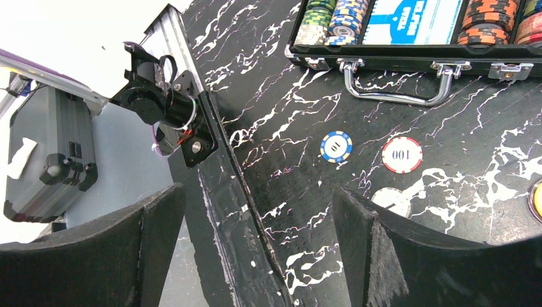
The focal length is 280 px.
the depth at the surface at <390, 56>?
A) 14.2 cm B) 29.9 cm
B
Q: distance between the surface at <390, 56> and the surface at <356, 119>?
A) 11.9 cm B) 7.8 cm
B
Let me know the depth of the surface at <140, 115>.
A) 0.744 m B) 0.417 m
B
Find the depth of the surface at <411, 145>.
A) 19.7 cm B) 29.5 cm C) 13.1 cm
B
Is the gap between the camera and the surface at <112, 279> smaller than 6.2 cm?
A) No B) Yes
A
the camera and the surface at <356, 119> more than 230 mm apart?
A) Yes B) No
A
